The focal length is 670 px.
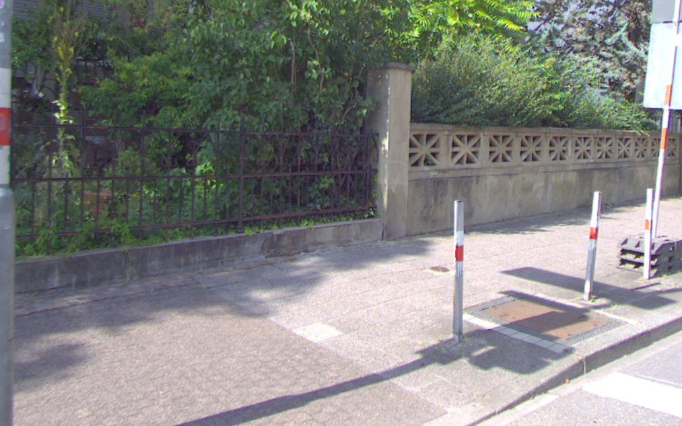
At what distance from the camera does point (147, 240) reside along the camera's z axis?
5834mm

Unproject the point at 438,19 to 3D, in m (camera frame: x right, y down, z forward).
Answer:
(1.37, -2.61, 9.13)

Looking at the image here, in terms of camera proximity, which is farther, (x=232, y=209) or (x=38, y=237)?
(x=232, y=209)

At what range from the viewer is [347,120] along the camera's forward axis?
25.5ft

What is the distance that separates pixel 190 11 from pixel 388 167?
3.04 meters

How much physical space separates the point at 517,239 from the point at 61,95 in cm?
626

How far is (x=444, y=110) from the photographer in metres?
8.74

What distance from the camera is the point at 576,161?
11.5 m

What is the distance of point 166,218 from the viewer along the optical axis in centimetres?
654

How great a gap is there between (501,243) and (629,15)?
7.92m

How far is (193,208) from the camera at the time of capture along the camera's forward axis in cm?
650

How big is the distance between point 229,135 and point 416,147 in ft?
8.94

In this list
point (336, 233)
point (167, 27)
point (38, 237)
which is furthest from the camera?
point (167, 27)

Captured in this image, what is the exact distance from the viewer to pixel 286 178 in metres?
7.24

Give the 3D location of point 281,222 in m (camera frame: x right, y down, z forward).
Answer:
(-0.62, 0.09, 7.04)

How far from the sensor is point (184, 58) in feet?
26.8

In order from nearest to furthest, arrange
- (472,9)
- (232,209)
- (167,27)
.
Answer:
(232,209) < (167,27) < (472,9)

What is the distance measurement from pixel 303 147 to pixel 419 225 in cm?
192

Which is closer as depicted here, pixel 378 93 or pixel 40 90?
pixel 378 93

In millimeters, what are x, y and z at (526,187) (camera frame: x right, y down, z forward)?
(2891, -387, 10363)

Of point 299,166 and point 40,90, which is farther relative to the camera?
point 40,90

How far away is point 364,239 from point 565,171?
5024mm

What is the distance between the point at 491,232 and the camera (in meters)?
8.75
